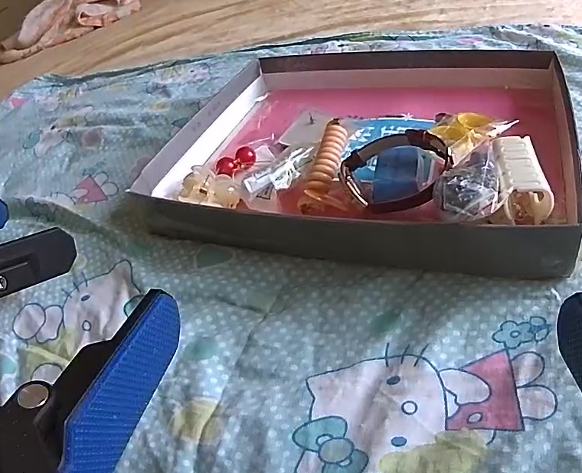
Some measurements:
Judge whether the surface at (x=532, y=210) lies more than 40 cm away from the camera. Nope.
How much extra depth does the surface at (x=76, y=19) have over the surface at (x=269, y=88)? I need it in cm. 55.0
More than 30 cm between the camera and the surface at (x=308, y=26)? Yep.
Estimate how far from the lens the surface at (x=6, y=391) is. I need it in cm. 28.1
